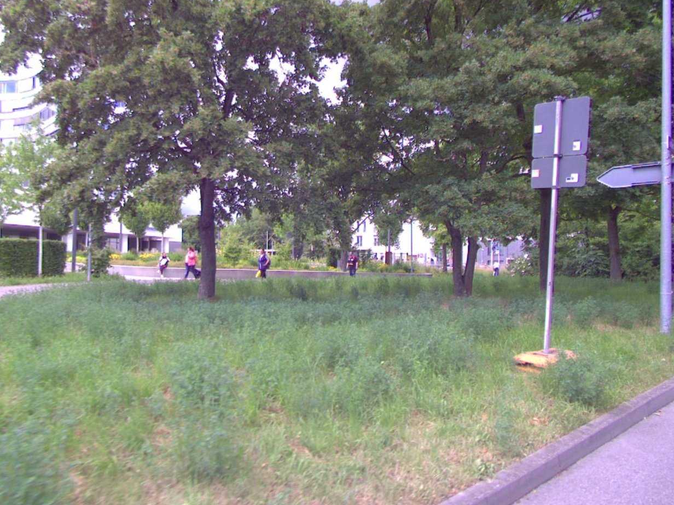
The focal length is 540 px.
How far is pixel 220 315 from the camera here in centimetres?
847

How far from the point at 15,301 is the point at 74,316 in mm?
2086

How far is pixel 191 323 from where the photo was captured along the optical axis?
7.50 m

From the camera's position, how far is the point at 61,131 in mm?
11288

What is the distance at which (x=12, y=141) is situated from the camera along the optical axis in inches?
976

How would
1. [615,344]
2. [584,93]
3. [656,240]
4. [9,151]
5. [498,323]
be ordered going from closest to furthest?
[584,93] → [615,344] → [498,323] → [9,151] → [656,240]

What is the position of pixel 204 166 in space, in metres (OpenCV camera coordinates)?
(-2.24, -1.40, 8.92)

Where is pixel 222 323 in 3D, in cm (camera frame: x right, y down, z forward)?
(-180, 108, 841)

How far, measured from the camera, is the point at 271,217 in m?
15.1

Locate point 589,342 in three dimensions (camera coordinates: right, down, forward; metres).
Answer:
(3.28, 1.14, 7.78)

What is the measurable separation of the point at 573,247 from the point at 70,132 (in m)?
33.1

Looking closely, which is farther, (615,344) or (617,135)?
(617,135)

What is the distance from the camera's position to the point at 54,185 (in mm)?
9679

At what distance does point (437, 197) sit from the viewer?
1175 centimetres

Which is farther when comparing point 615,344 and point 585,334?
point 585,334

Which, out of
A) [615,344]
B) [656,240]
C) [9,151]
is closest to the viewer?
[615,344]

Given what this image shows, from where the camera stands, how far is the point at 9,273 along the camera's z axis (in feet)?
66.3

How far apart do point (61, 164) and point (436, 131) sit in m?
7.24

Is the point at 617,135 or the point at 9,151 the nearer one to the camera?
the point at 617,135

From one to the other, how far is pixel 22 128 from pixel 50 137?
38.9 ft

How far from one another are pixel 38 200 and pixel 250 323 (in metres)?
5.32

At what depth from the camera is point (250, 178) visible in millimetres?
9456

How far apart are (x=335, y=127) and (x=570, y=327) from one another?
7.88m
